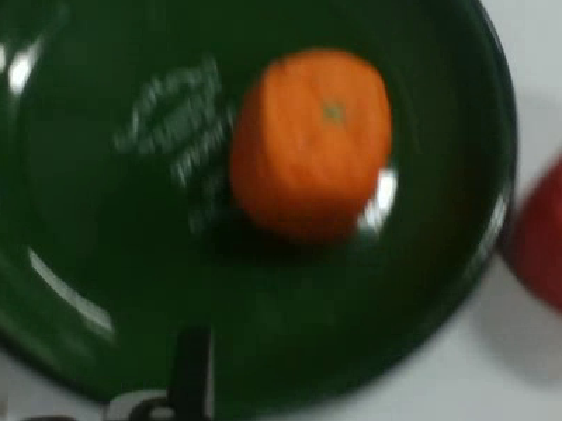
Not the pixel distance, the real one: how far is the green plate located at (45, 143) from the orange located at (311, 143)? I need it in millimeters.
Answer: Just about 104 millimeters.
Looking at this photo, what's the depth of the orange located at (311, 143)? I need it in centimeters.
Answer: Depth: 29.5 centimeters.
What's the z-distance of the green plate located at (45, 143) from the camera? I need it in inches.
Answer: About 12.7 inches.
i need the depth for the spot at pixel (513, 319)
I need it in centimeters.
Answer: 32.8 centimeters.
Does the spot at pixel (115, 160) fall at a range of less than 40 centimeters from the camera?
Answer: Yep
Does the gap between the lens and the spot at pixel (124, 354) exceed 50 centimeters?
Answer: Nope
